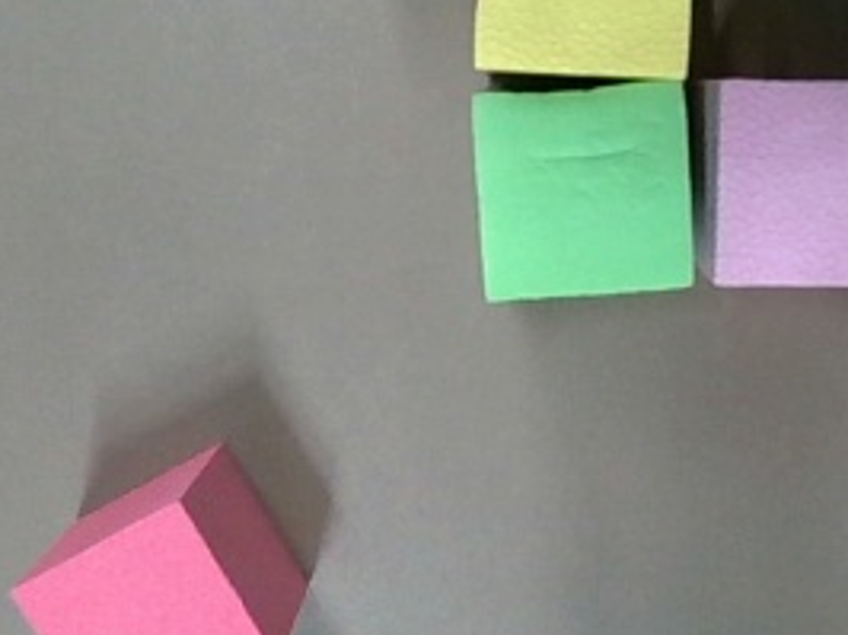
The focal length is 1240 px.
In this image, is the green block narrower than 9 cm?
[1] No
[2] Yes
2
Camera distance of the green block?
[1] 139 cm
[2] 35 cm
[3] 70 cm
2
